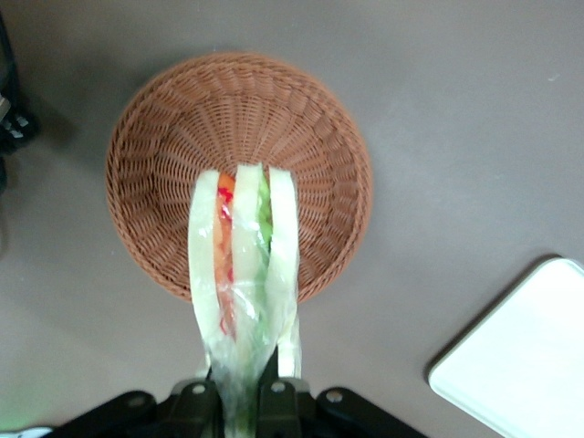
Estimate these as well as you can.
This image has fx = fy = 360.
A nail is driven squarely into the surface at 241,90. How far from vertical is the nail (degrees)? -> 57
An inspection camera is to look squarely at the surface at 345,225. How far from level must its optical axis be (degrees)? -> 28
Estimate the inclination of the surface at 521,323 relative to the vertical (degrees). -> 87
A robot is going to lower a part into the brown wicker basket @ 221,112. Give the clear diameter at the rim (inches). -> 10.5
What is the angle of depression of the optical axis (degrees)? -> 73
